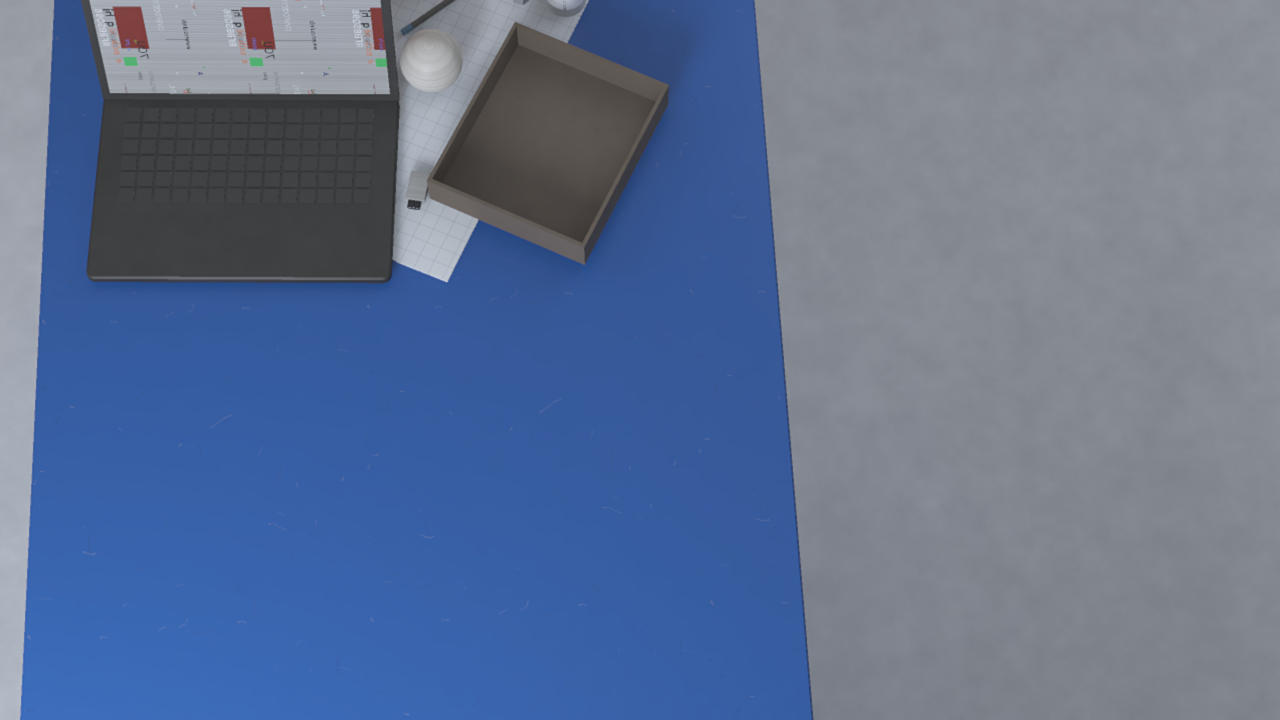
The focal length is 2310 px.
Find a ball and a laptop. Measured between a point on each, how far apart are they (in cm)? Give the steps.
Ball: pixel (431, 60), depth ≈ 242.5 cm
Laptop: pixel (244, 141), depth ≈ 244.4 cm
Offset across the image ≈ 21.6 cm
Depth offset = 244.4 - 242.5 = 1.9 cm
Distance = √(offset across the image² + depth offset²) = √(21.6² + 1.9²) = 21.7 cm
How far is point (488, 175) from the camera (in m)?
2.44
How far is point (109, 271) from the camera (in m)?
2.39
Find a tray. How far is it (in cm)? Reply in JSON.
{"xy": [548, 142], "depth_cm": 245.6}
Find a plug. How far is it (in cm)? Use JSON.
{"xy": [417, 190], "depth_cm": 242.9}
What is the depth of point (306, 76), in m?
2.44
